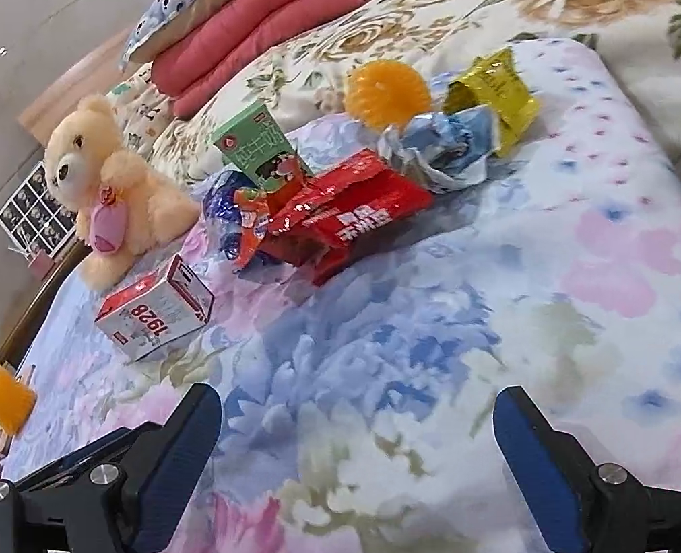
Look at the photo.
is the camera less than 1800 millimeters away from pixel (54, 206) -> yes
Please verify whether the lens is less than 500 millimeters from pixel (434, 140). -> yes
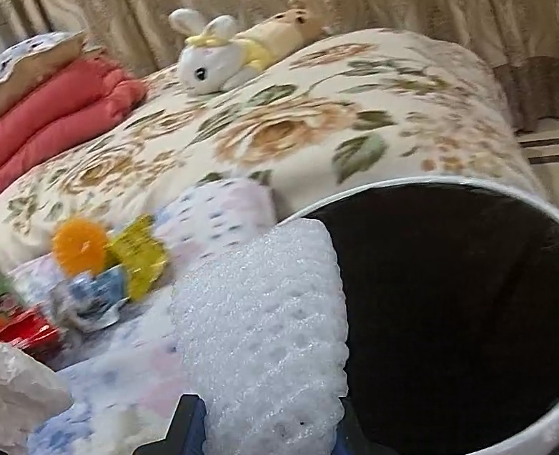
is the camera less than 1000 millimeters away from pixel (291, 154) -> yes
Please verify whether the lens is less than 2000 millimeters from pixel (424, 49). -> yes
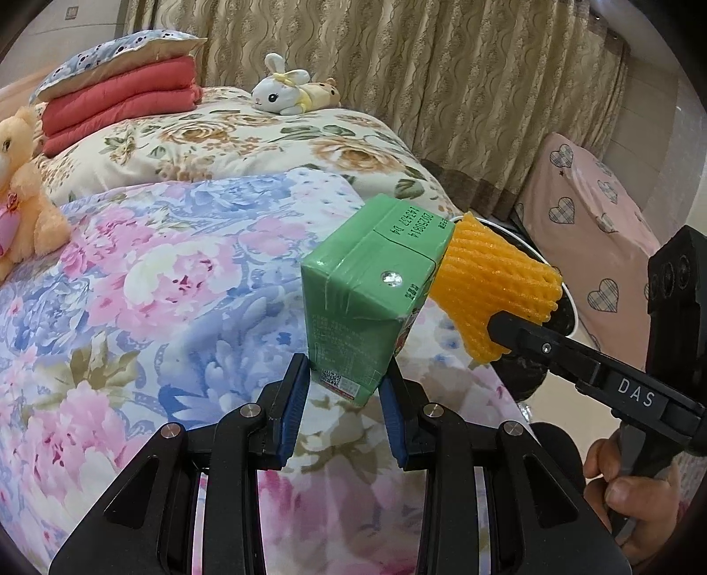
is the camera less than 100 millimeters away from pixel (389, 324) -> yes
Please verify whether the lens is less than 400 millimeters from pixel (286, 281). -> yes
